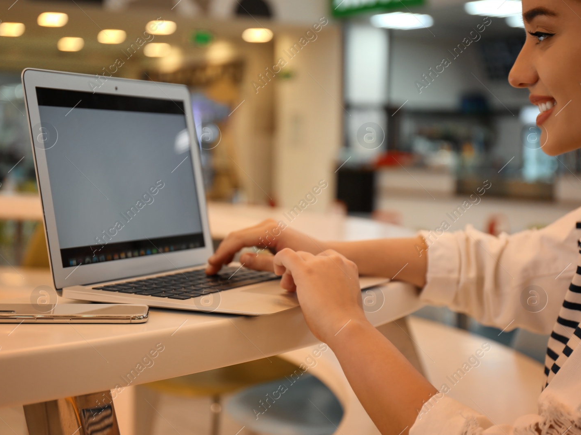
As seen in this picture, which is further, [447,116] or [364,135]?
[447,116]

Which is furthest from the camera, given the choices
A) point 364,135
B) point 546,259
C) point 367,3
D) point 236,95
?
point 236,95

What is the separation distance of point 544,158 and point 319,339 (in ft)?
25.2

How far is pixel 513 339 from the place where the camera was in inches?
95.3

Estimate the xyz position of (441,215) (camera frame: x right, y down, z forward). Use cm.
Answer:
(166, -3, 610)

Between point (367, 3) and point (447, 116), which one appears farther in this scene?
point (447, 116)

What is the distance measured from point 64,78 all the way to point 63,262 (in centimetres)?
27

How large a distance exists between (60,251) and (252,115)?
7.70 m

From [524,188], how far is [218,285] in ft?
17.7

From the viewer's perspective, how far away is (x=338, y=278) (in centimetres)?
72

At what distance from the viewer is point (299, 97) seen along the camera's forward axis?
7.31 meters

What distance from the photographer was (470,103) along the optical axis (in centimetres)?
917

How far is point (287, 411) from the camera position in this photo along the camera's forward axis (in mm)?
2443

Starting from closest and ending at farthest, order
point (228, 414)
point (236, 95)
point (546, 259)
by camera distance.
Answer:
1. point (546, 259)
2. point (228, 414)
3. point (236, 95)

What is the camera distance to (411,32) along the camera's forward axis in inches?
338

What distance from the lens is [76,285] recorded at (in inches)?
30.1

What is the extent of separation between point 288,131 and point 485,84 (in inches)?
144

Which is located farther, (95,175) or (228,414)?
(228,414)

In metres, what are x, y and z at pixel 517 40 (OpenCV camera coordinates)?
(3.31, -2.58, 8.12)

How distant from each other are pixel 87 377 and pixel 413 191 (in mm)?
6002

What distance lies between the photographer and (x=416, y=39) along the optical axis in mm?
8896

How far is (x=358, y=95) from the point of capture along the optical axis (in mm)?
7065

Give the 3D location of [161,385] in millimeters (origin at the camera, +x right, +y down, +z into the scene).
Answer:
(-339, 444, 1463)
